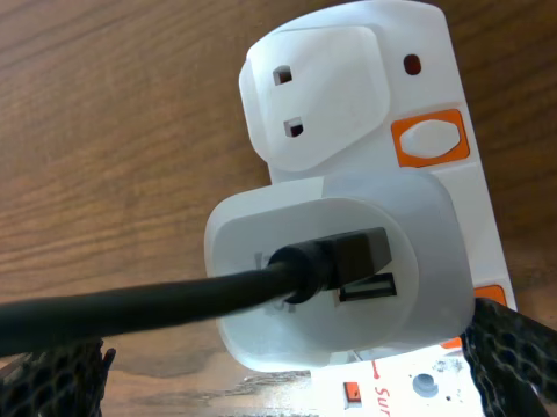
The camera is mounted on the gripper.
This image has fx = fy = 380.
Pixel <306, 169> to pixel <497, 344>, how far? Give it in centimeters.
7.1 cm.
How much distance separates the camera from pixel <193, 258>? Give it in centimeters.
17.1 cm.
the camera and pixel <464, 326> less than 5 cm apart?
No.
